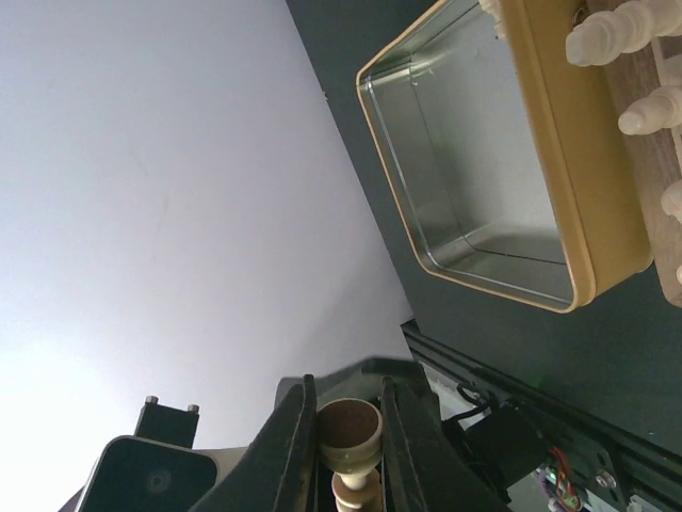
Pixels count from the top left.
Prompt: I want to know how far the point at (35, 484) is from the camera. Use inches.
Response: 23.3 inches, roughly.

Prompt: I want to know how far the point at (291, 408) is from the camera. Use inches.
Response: 3.0 inches, roughly.

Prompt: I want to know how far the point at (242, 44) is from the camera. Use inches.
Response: 24.9 inches, roughly.

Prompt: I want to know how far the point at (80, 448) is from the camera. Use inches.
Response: 23.8 inches, roughly.

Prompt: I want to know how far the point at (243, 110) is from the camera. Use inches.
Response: 25.1 inches, roughly.

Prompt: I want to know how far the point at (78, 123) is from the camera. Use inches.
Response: 22.9 inches, roughly.

